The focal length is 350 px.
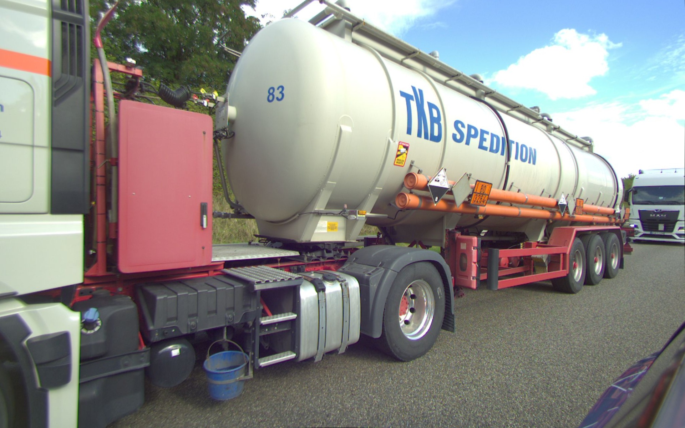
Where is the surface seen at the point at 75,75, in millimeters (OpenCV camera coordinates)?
(-1360, -672, 1837)

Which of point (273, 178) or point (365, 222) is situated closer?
point (273, 178)

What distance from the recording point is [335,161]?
10.9 ft

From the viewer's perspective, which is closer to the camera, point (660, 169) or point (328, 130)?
point (328, 130)

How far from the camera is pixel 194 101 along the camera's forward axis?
2957 mm

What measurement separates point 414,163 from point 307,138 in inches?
55.2

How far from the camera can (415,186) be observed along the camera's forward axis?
3.73 metres

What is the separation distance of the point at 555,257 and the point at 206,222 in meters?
6.18

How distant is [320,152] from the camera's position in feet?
10.5

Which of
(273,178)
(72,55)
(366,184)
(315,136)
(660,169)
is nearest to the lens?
(72,55)

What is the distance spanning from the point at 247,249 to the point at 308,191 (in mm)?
871

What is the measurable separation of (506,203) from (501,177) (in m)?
0.69

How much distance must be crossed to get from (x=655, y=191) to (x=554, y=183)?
1895 centimetres

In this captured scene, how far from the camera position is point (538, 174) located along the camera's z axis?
5.96 meters

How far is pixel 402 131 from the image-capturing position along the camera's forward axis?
147 inches

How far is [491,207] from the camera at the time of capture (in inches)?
190

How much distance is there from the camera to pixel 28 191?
5.62ft

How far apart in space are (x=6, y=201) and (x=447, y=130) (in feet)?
13.0

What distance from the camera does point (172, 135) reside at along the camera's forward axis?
2.41 meters

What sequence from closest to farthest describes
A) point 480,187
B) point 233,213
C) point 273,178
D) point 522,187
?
point 273,178 < point 480,187 < point 233,213 < point 522,187

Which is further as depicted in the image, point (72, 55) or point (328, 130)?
point (328, 130)

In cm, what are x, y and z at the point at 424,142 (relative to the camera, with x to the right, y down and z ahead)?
(98, -74, 399)

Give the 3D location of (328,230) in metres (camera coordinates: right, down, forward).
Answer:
(-0.11, 0.21, 3.91)
